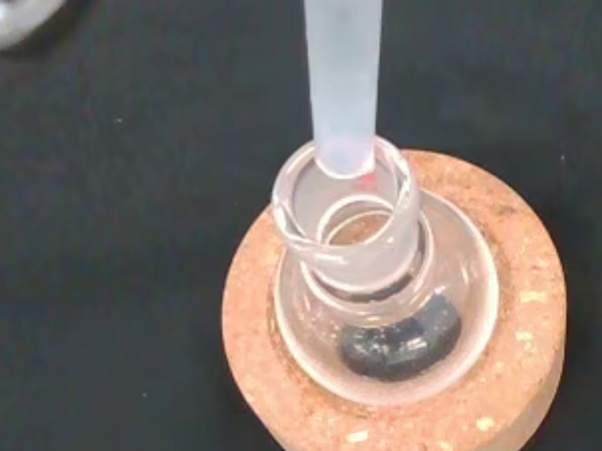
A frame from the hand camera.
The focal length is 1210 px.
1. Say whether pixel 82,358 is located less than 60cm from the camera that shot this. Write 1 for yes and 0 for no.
1
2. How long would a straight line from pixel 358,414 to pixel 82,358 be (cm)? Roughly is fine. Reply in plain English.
The segment joining pixel 358,414 and pixel 82,358 has a length of 8cm.
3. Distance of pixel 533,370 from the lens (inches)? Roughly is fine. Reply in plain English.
Looking through the camera, pixel 533,370 is about 10in away.
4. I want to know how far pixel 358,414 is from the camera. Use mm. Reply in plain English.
From the viewpoint of this photo, pixel 358,414 is 268mm away.
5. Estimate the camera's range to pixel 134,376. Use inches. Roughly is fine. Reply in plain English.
From where the picture was taken, pixel 134,376 is about 12in away.
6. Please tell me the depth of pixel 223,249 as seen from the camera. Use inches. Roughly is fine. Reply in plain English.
In camera coordinates, pixel 223,249 has a depth of 13in.
